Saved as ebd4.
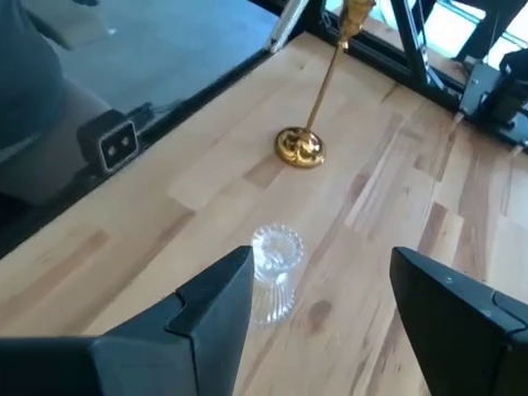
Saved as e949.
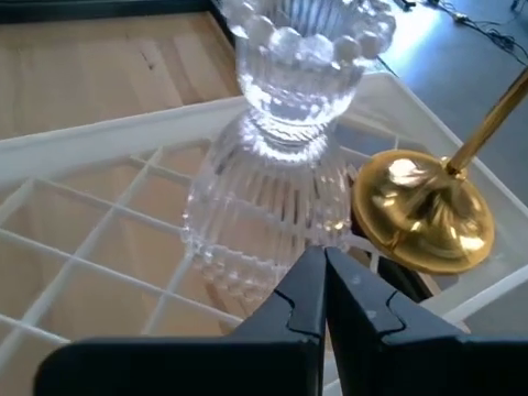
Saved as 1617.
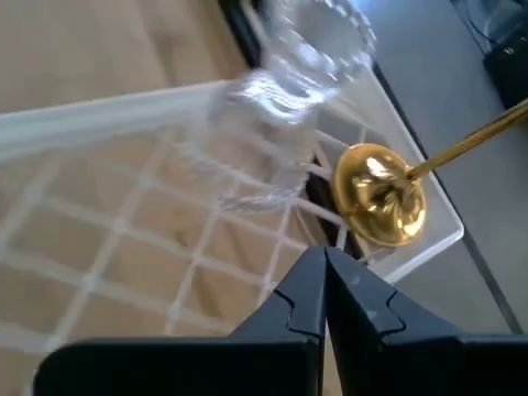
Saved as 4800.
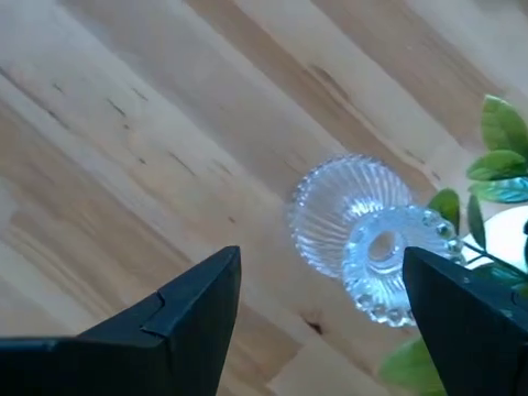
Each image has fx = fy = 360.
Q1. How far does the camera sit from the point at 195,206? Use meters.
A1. 0.200 m.

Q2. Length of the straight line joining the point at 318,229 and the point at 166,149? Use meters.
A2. 0.093 m.

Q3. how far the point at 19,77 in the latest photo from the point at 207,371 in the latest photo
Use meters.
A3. 0.190 m.

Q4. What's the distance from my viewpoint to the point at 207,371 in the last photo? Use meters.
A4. 0.078 m.

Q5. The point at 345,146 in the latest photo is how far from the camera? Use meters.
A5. 0.192 m.

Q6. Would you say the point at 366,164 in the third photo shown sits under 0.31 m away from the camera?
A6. Yes.

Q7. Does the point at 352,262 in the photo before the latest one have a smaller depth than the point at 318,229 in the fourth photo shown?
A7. Yes.

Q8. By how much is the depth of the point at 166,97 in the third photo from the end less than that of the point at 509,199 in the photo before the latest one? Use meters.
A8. 1.408 m.

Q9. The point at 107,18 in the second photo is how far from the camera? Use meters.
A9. 0.484 m.

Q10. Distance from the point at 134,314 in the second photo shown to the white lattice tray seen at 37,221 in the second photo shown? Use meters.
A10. 0.115 m.

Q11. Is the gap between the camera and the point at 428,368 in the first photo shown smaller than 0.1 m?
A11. Yes.

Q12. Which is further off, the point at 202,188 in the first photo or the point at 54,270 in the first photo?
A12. The point at 202,188 in the first photo.

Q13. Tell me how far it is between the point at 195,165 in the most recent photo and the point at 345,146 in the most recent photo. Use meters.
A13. 0.082 m.

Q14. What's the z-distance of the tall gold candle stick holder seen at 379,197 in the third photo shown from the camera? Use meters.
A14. 0.197 m.

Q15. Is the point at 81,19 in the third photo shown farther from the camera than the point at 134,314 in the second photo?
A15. Yes.

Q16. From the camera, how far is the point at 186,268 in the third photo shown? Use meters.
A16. 0.303 m.

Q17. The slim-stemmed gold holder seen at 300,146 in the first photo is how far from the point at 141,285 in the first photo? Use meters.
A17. 0.240 m.

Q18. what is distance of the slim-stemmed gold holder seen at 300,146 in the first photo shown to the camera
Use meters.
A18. 0.441 m.

